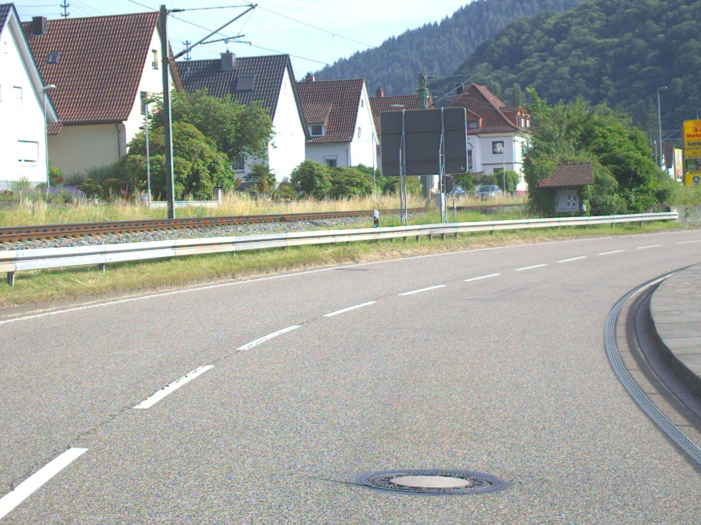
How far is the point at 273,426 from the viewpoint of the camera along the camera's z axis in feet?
39.5

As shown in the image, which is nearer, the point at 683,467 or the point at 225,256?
the point at 683,467

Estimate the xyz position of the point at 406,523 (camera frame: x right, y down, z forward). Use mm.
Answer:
(275, 1268, 8445)

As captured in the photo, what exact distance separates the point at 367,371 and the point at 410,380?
1.00 metres

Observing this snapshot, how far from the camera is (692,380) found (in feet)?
52.2

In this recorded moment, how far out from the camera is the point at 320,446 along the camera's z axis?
1125 cm

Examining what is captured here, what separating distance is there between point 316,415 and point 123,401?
1654mm

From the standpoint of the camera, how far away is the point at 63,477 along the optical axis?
9.66 metres

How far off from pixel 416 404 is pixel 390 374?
254cm

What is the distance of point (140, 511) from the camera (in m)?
8.61

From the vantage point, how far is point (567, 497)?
369 inches

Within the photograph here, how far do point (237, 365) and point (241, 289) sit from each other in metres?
14.3

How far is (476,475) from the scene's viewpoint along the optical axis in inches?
391

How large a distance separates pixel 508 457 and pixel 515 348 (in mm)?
8490

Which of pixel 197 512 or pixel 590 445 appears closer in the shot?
pixel 197 512

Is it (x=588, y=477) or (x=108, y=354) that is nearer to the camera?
(x=588, y=477)

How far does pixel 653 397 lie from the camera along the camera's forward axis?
47.3 feet

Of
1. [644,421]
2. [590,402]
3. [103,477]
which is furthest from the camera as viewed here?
[590,402]

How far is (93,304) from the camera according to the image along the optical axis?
83.2ft

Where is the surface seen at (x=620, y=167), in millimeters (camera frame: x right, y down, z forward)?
(12476, -4388, 80108)

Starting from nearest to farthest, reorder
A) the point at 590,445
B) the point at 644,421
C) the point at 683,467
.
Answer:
the point at 683,467
the point at 590,445
the point at 644,421

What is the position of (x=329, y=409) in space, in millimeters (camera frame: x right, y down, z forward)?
(-158, 1122, 13246)

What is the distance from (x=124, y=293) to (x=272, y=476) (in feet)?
60.4
